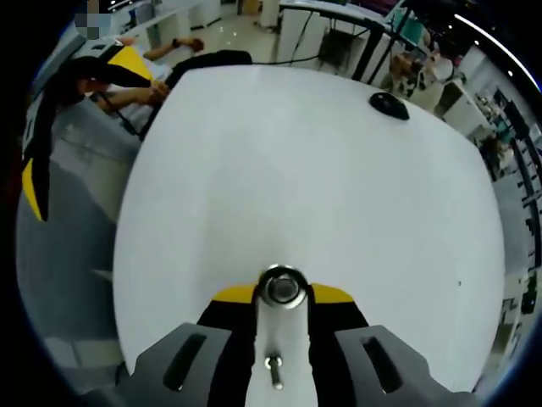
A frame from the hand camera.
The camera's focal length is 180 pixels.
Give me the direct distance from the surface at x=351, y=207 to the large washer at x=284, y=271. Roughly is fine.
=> About 5 inches.
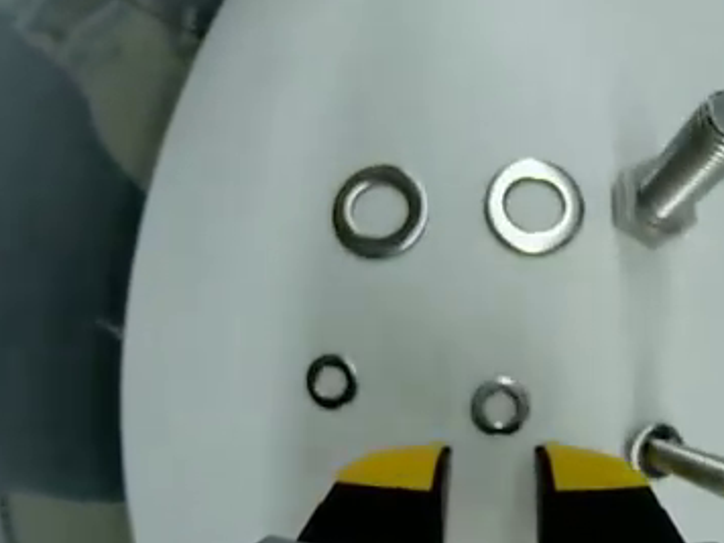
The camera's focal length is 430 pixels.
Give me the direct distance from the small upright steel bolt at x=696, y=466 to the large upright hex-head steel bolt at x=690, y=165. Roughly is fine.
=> About 3 inches.
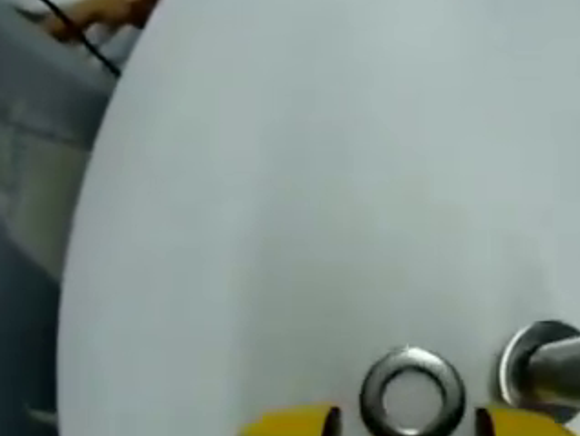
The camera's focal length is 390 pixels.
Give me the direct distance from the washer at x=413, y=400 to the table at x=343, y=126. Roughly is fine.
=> About 4 inches.
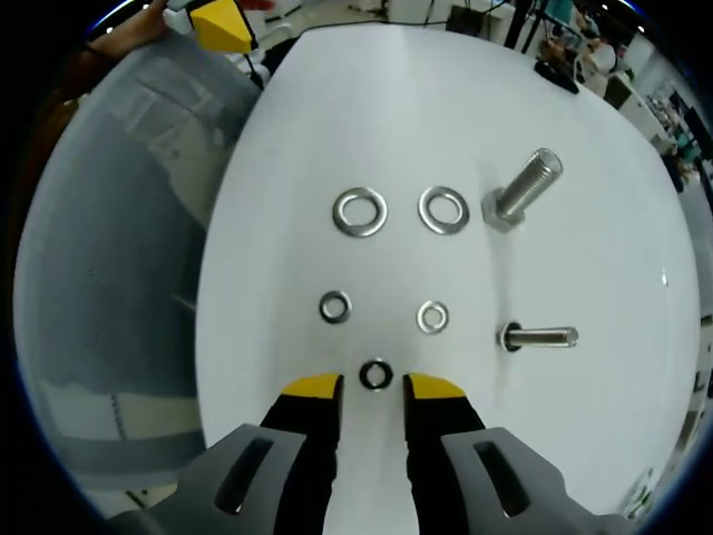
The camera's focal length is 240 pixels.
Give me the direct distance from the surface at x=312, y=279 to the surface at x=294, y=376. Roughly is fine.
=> About 2 inches.
